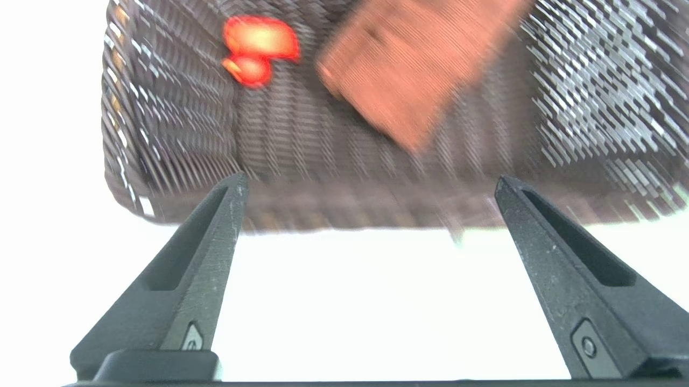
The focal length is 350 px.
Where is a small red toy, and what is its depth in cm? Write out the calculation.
Pixel: (261, 38)
Endpoints: (229, 51), (300, 52)
Size in the image = √((300 - 229)² + (52 - 51)²) = 71 px
True size ≈ 5.4 cm
Depth = focal length × true size / size in the image = 350 × 5.4 / 71 = 26.6 cm
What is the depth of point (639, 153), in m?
0.198
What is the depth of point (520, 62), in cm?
27.4
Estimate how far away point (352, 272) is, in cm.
25.9
